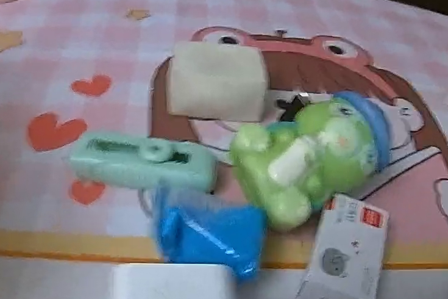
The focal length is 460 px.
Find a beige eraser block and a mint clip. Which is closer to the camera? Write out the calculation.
Beige eraser block: at (217, 82), depth ≈ 24.0 cm
Mint clip: at (141, 161), depth ≈ 20.9 cm
Compare the depths: 20.9 < 24.0
Closer: mint clip
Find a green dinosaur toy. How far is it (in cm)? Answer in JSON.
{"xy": [309, 161], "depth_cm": 17.9}
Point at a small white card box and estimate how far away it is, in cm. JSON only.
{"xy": [343, 259], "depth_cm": 17.7}
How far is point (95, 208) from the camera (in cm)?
20.9
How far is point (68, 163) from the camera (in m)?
0.21
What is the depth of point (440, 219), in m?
0.21
